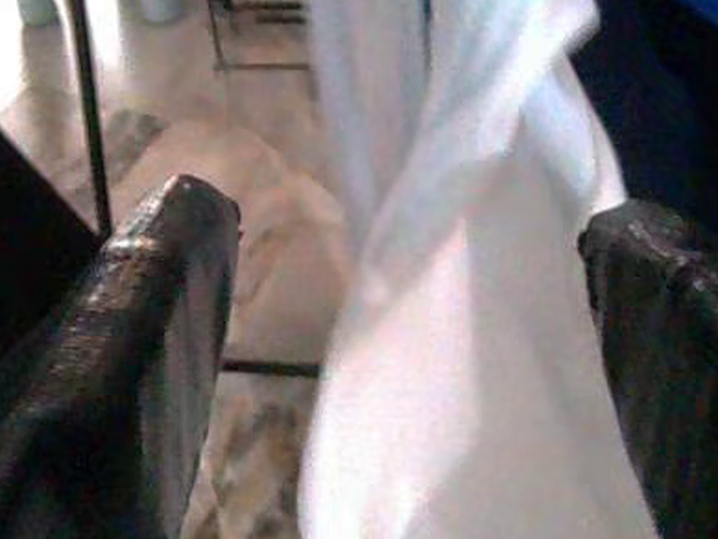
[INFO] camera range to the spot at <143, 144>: 104.1cm
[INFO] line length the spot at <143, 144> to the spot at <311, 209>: 26.2cm
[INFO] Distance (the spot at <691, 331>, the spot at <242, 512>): 80.2cm
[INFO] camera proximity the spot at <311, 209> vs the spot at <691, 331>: the spot at <691, 331>
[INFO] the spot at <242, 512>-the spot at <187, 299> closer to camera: the spot at <187, 299>
